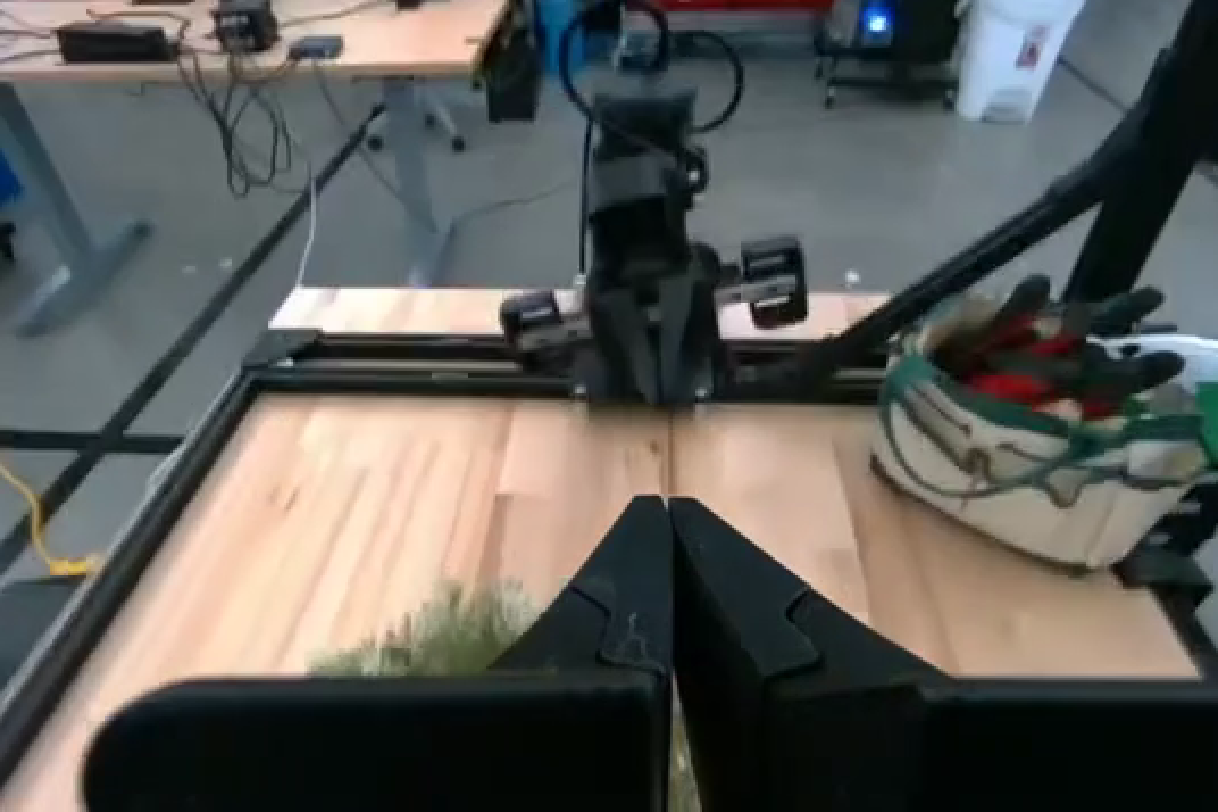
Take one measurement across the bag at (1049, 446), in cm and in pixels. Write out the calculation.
Actual size ≈ 19.4 cm
Edges: (890, 371), (1174, 505)
Size in the image = √((1174 - 890)² + (505 - 371)²) = 314 px
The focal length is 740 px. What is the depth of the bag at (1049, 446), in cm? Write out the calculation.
Distance from the camera = focal length × actual size / size in the image = 740 × 19.4 / 314 = 45.7 cm
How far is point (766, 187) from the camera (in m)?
3.01
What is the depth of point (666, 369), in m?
0.40
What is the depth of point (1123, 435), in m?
0.44
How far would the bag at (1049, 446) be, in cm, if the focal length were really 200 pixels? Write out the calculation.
Distance from the camera = focal length × actual size / size in the image = 200 × 19.4 / 314 = 12.4 cm
